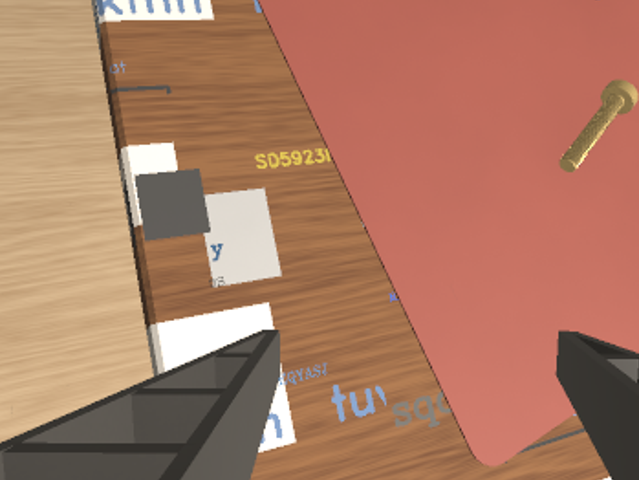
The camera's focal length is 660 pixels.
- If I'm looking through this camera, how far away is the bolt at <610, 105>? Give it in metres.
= 0.283
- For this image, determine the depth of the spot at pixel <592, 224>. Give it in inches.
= 11.0
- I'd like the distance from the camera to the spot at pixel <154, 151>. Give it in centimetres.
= 23.2
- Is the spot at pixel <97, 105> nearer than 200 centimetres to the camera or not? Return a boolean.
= True
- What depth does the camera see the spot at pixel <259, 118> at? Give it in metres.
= 0.246
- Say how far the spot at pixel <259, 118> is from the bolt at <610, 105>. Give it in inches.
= 6.1
